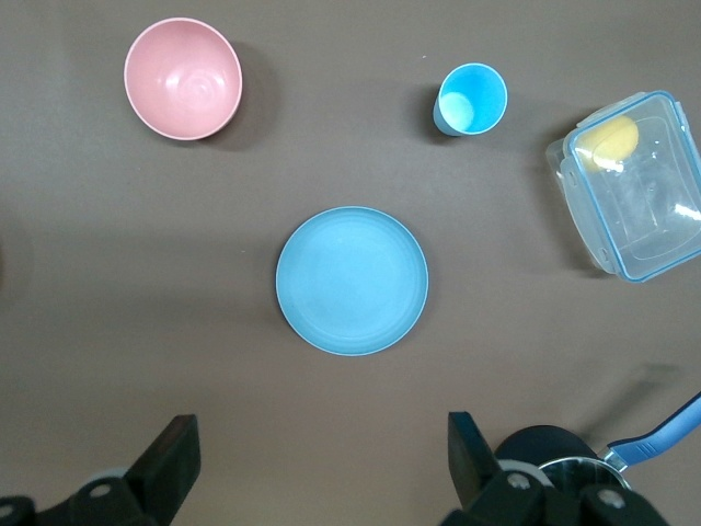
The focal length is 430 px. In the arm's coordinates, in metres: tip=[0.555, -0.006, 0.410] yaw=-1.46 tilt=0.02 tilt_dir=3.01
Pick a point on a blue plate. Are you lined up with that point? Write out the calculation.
Blue plate: pixel (352, 265)
Spot straight below the gripper: (343, 267)
Gap right in the image ≈ 0.011 m
Gap up in the image ≈ 0.002 m
Image right, in the arm's axes = (cos(yaw), sin(yaw)) = (cos(-1.46), sin(-1.46)) = (0.111, -0.994)
Image up, in the arm's axes = (-sin(yaw), cos(yaw)) = (0.994, 0.111)
Move = gap right · image right + gap up · image up = 0.011 · (0.111, -0.994) + 0.002 · (0.994, 0.111) = (0.003, -0.011) m
New position = tip + move = (0.555, -0.006) + (0.003, -0.011) = (0.558, -0.017) m
Length of the move = √(0.003² + (-0.011)²) = 0.011 m
Lined up (within 0.02 m)? 0.011 < 0.02, so yes
